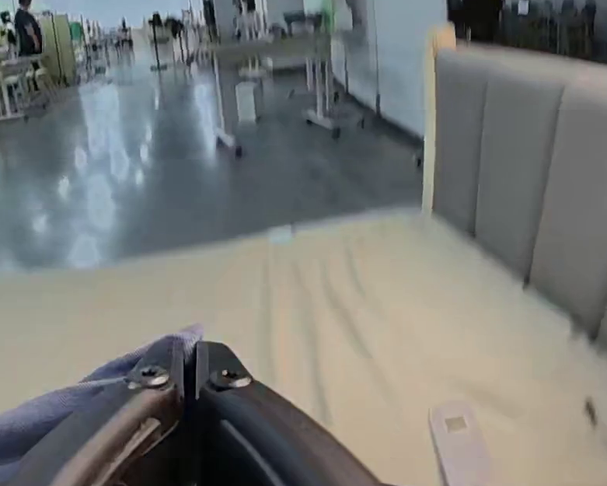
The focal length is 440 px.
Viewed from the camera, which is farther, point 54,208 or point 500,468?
point 54,208

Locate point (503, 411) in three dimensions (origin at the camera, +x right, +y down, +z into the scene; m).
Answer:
(0.247, 0.207, 0.491)

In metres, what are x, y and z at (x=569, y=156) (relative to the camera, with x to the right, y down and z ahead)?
(0.373, -0.098, 0.545)

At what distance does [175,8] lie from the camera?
6.166 meters

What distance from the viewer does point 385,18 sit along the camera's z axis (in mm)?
2861

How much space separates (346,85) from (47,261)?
11.015 ft

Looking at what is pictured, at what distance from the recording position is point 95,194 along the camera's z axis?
2351 millimetres

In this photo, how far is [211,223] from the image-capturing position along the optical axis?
2.001 meters

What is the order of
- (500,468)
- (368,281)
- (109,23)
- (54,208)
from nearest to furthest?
(500,468) → (368,281) → (54,208) → (109,23)

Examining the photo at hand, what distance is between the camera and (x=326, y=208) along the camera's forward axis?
82.37 inches

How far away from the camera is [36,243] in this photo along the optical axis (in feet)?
5.957

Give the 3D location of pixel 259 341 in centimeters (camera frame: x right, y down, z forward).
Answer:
(-5.9, 14.2, 62.6)

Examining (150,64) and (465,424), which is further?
(150,64)

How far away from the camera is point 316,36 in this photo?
9.478 feet

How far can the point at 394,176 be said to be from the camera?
2.412 m

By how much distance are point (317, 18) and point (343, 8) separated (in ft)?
0.796

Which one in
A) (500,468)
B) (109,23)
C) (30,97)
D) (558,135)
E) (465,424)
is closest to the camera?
(500,468)

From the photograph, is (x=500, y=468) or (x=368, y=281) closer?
(x=500, y=468)

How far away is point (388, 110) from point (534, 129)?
9.100ft

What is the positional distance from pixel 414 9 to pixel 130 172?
2097mm

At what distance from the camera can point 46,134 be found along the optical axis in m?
3.665

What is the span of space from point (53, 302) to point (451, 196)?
0.773 meters

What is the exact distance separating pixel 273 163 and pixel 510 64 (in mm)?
2121
